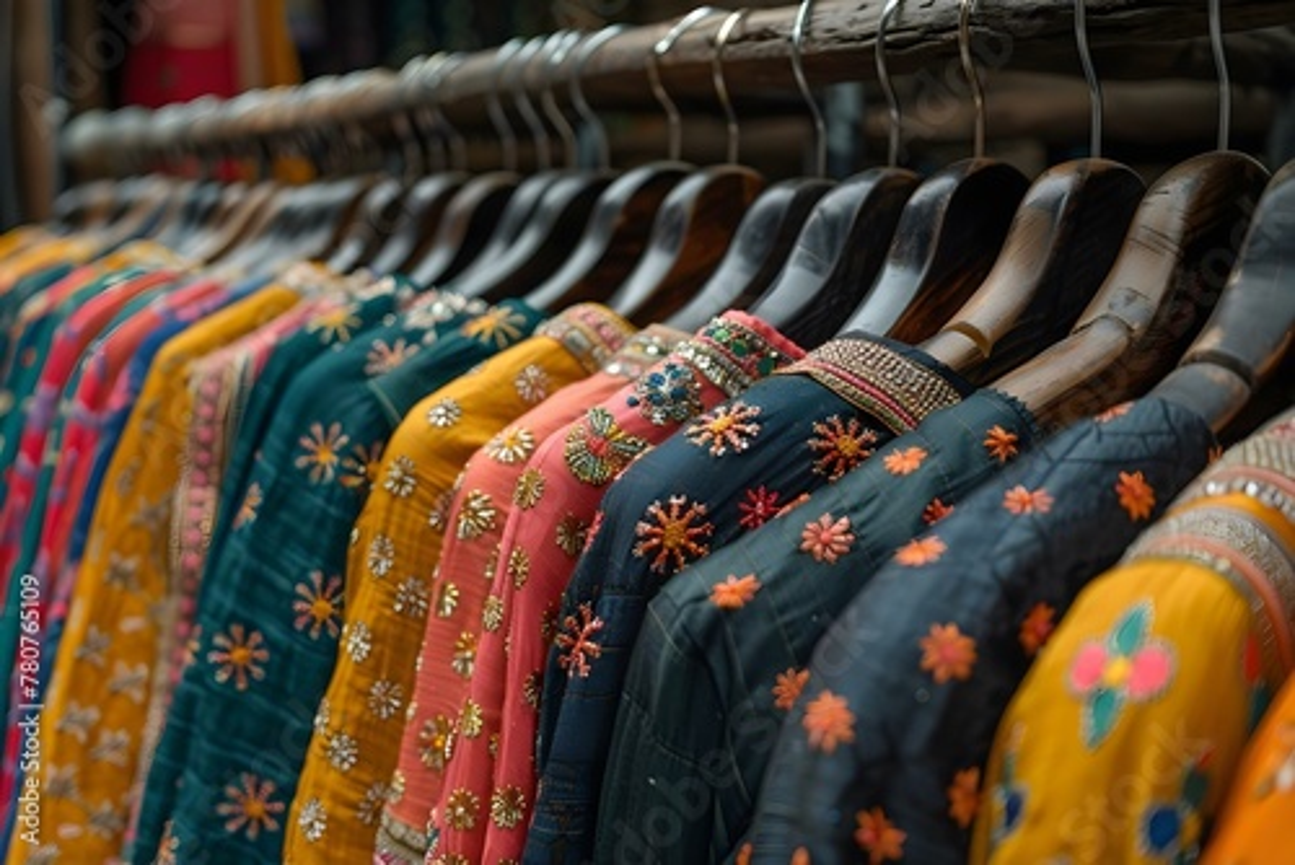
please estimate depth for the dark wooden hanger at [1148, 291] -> 1.12 m
